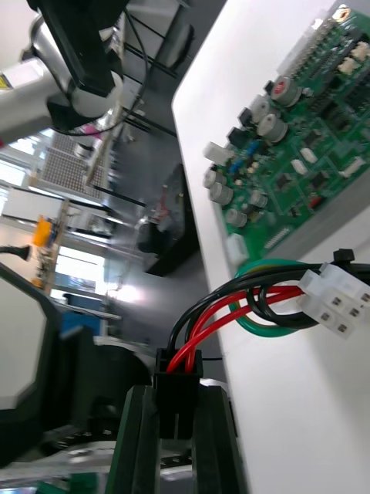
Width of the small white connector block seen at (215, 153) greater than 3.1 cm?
No
